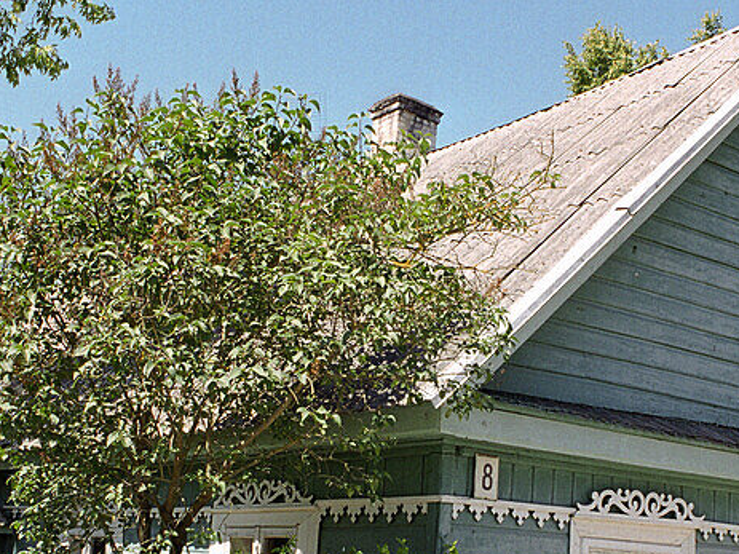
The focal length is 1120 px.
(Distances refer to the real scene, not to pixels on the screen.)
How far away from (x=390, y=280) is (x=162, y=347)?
4.20 ft

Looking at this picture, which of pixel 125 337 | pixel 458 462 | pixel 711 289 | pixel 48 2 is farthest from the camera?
pixel 48 2

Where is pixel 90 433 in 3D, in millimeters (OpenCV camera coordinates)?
(-1578, 894, 6363)

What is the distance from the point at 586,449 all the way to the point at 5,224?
405 cm

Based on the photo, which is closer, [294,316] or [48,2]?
[294,316]

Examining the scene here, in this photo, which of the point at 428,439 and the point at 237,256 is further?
the point at 428,439

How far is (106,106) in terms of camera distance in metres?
6.76

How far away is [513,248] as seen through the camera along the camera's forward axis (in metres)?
8.44

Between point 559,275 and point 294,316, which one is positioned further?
point 559,275

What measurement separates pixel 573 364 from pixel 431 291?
7.53ft

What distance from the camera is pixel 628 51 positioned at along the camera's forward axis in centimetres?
3155

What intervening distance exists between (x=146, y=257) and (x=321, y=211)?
1049 mm

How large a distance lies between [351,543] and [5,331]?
288 cm

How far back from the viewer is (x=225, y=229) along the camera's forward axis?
6107 mm

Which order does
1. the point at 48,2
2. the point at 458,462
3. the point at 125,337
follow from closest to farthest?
the point at 125,337 → the point at 458,462 → the point at 48,2

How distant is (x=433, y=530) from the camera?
7110mm

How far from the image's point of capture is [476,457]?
7.33 meters

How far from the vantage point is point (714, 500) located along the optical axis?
29.0 ft

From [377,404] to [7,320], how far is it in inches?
86.6

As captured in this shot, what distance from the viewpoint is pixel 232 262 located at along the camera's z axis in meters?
6.06

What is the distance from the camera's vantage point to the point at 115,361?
601 cm

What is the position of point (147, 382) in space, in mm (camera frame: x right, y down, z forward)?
(-1189, 575, 6053)

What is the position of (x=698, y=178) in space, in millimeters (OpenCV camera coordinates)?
(2834, -841, 9624)
